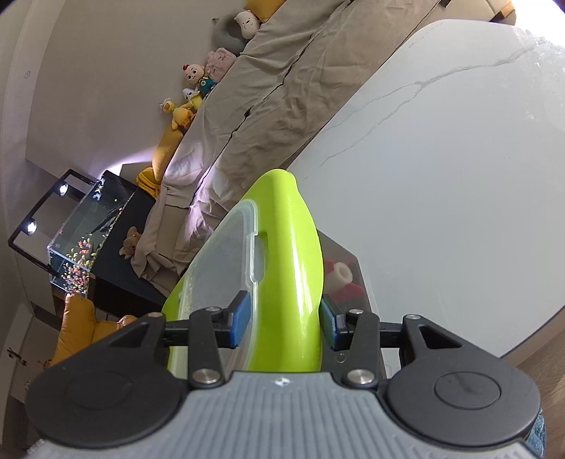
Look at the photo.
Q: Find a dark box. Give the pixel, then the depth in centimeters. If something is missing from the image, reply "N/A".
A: (356, 268), 30.2 cm
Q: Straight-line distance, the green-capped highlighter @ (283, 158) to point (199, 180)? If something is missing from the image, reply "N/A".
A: N/A
